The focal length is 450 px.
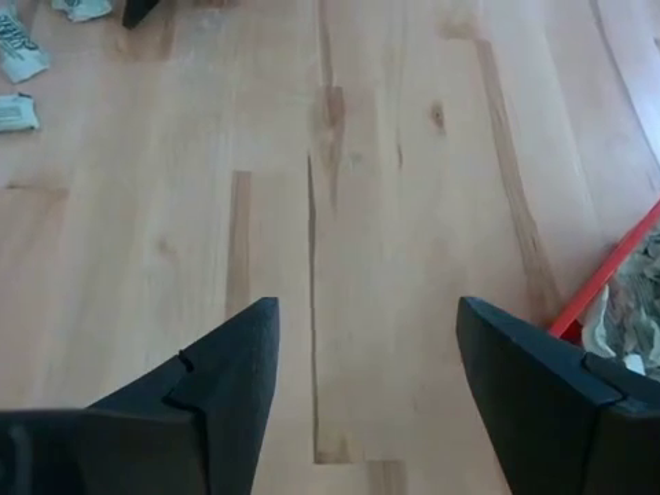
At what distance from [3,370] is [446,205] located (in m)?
0.240

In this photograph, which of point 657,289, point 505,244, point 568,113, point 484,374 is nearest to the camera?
point 484,374

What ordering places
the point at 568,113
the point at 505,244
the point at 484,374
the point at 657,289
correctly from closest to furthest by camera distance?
the point at 484,374 → the point at 657,289 → the point at 505,244 → the point at 568,113

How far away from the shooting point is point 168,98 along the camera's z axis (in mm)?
272

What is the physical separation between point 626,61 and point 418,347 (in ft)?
0.884

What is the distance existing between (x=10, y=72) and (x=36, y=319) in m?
0.154

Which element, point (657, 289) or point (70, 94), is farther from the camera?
point (70, 94)

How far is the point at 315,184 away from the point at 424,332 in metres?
0.102

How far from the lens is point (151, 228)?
24.0 cm

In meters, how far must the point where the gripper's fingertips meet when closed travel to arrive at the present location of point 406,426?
0.127

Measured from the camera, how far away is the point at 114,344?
0.216 meters

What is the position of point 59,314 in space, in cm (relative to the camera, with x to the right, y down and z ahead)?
(-13.2, 3.2, 21.9)

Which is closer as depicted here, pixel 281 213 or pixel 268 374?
pixel 268 374

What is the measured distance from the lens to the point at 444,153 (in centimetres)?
27.5

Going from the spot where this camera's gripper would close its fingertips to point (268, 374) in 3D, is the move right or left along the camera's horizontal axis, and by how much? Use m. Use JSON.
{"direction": "left", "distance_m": 0.025}

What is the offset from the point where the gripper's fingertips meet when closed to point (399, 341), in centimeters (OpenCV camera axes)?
(2.3, 3.0, 12.0)

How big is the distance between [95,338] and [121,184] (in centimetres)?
8.5

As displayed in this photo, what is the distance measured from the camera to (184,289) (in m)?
0.229

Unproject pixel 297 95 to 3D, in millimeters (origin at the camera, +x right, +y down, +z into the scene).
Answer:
(-20, -96, 281)

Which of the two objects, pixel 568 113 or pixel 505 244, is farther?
pixel 568 113

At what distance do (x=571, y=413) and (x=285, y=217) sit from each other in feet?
0.650

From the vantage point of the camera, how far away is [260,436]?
0.090 metres

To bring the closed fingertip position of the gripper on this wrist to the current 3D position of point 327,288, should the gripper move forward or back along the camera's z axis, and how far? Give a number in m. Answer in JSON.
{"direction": "forward", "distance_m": 0.127}

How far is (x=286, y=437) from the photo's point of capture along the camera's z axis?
0.208 m

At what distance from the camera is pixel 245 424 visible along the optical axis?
0.079m

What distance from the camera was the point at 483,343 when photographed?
9.2cm

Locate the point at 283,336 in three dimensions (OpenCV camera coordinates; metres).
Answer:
(-0.023, 0.044, 0.225)
